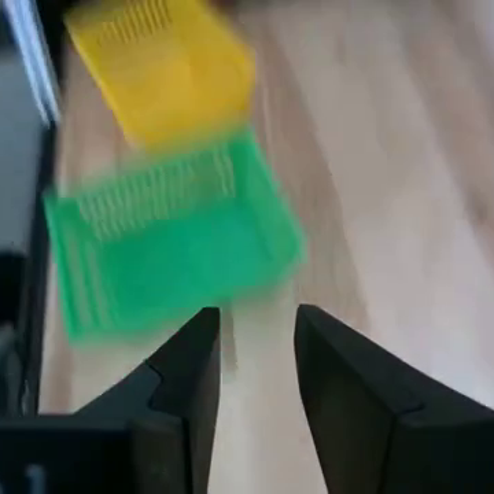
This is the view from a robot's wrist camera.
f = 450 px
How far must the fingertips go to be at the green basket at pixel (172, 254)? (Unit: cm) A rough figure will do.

It measures 24 cm.

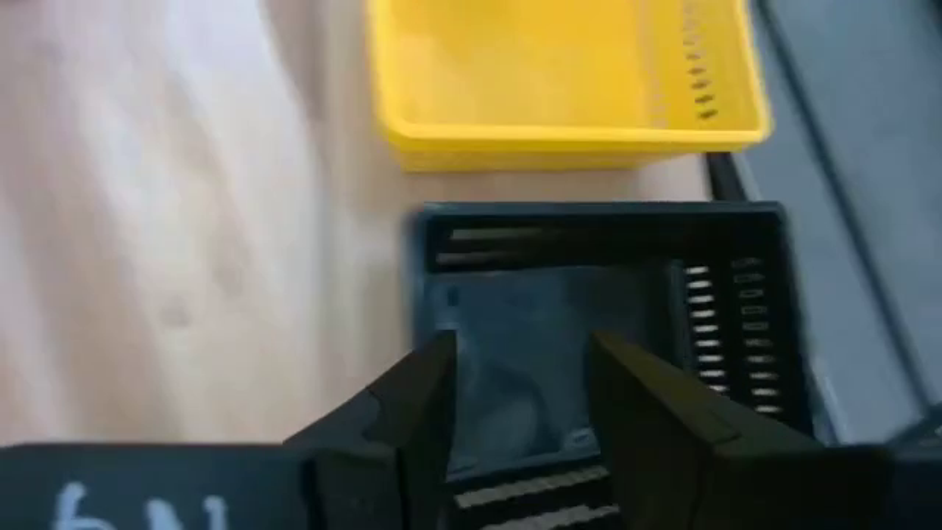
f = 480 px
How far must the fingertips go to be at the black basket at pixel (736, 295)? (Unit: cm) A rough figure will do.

It measures 17 cm.

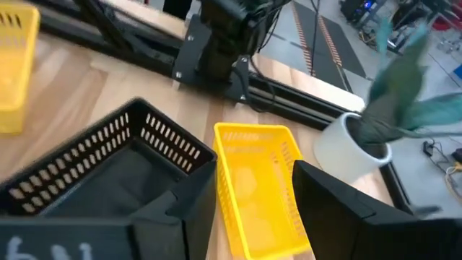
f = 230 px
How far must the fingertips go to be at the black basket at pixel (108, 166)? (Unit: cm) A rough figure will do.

It measures 20 cm.

